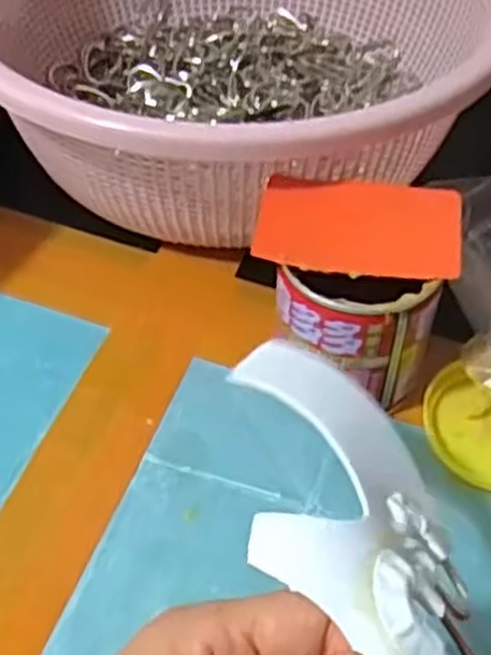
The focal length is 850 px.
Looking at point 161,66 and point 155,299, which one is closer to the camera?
point 155,299

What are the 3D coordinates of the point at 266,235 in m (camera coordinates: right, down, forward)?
(0.008, -0.036, 0.332)

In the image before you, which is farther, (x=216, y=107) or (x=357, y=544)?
(x=216, y=107)

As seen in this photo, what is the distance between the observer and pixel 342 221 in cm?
34.1

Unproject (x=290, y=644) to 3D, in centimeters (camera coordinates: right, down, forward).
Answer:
(1.1, 8.1, 21.4)

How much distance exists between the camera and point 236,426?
36.2 centimetres

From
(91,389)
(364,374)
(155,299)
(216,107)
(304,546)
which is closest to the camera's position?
(304,546)

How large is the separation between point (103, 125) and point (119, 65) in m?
0.167

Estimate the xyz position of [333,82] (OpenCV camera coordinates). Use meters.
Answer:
(0.053, -0.148, 0.519)

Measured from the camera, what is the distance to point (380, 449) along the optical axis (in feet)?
0.871

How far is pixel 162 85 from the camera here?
499 mm

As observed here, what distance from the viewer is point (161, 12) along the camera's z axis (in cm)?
55.6

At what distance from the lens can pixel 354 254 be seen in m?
0.333

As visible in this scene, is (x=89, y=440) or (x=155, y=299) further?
(x=155, y=299)

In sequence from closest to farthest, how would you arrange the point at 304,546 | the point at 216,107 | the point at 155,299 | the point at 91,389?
the point at 304,546 → the point at 91,389 → the point at 155,299 → the point at 216,107

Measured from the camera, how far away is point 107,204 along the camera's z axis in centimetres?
42.5

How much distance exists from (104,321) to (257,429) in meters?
0.095

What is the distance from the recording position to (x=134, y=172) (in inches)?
16.36

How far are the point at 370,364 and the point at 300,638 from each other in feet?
0.457

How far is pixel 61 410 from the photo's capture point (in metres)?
0.366

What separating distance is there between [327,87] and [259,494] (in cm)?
27.8

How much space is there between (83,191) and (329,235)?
0.476 feet
